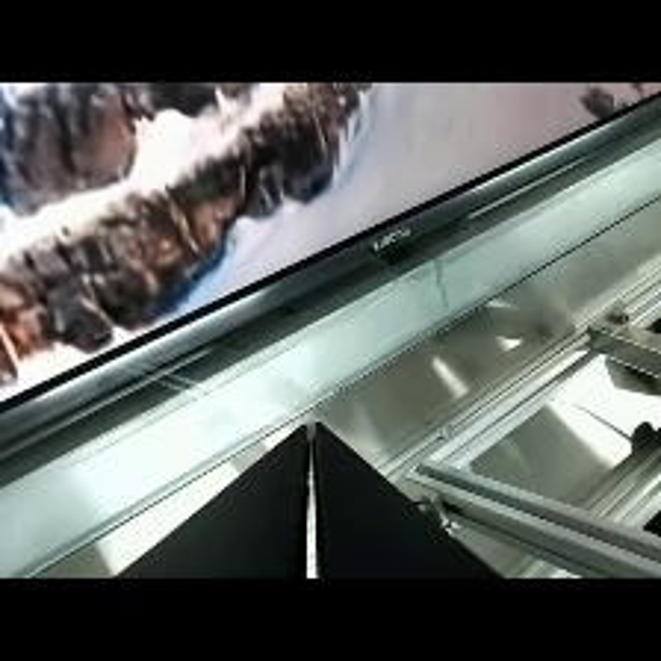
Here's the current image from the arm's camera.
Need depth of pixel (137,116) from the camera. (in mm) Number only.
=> 307
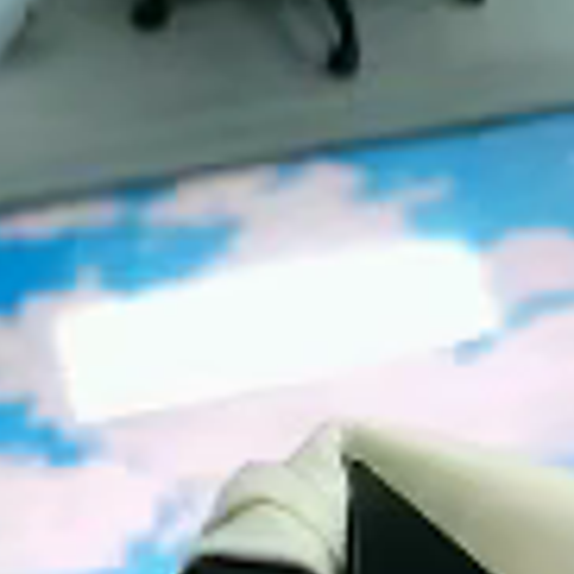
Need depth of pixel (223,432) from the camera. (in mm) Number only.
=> 954
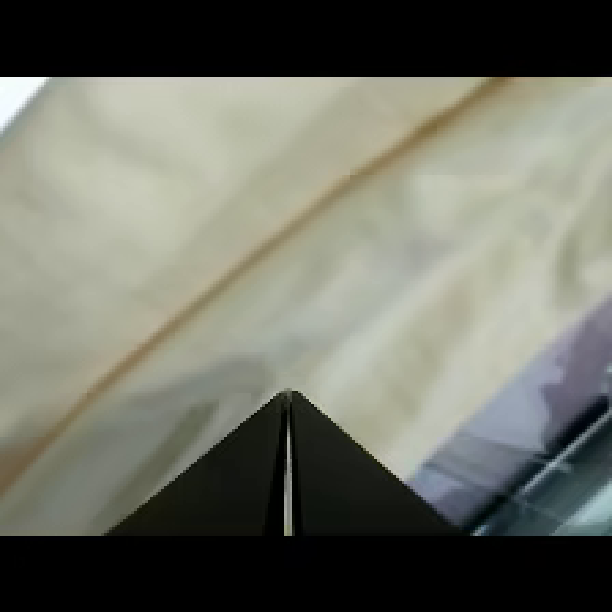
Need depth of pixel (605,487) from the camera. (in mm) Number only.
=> 351
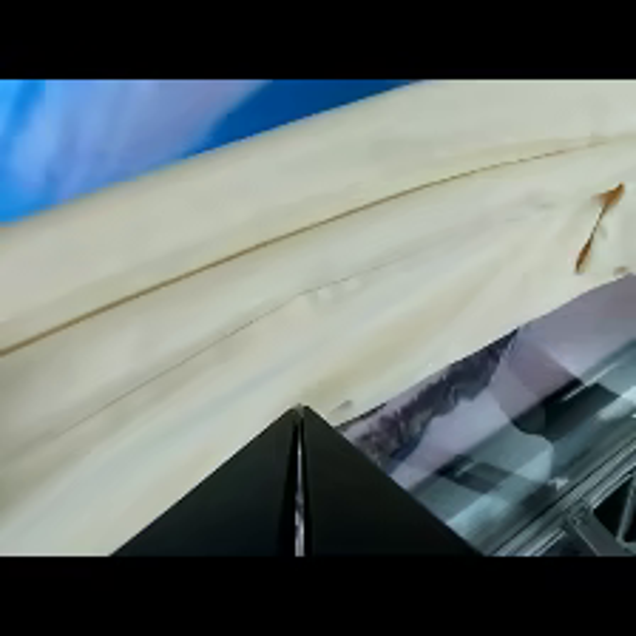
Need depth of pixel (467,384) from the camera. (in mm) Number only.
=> 485
